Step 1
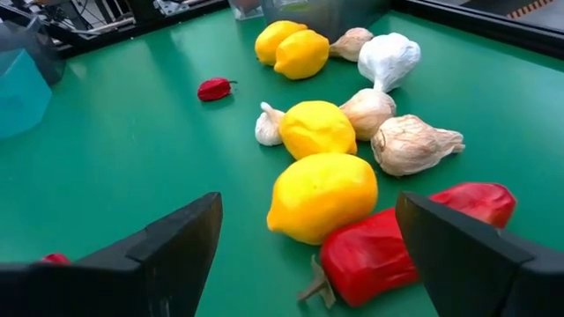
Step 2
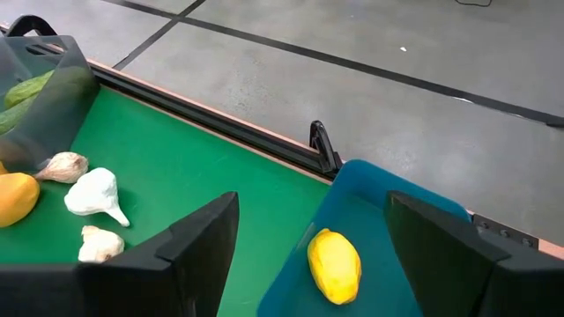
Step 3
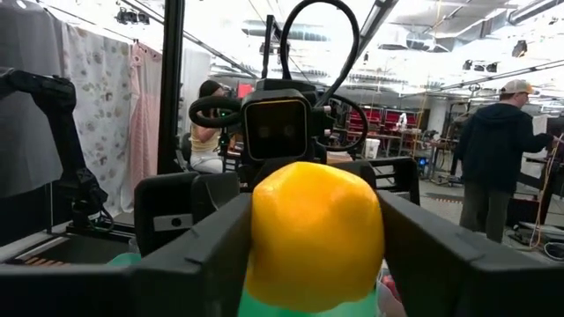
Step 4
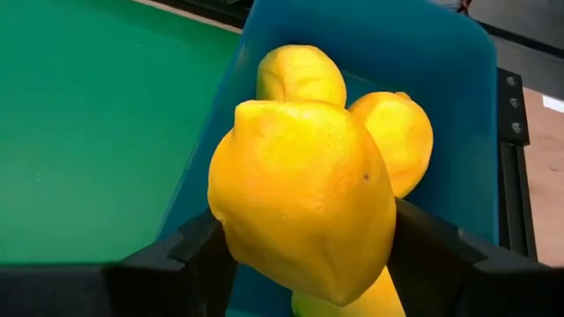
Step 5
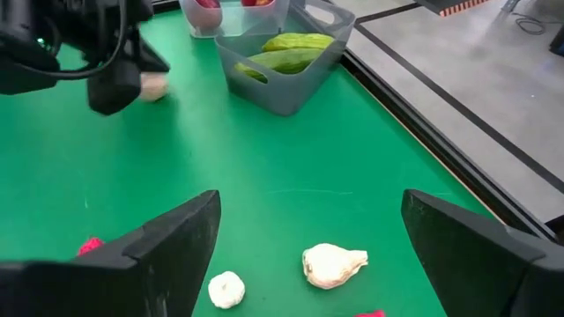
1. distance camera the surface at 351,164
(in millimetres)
377
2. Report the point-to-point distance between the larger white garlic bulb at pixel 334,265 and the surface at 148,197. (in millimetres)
222
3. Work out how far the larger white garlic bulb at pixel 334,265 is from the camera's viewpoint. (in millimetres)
268
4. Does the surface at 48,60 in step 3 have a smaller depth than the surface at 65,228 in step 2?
no
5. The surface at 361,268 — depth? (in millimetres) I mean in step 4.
76
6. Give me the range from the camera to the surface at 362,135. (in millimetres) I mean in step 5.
408
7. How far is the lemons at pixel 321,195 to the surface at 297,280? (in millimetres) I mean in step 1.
56
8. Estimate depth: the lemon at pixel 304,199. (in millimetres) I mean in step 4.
71
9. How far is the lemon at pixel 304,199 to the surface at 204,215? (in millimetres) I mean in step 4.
31
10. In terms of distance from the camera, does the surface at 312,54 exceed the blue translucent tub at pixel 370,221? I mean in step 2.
yes
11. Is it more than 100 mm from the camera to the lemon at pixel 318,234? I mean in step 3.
no
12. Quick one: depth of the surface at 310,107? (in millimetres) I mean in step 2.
1535
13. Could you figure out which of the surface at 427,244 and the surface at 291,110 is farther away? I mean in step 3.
surface at 291,110
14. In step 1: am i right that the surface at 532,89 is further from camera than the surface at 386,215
yes
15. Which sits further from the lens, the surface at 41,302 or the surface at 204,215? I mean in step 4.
surface at 204,215
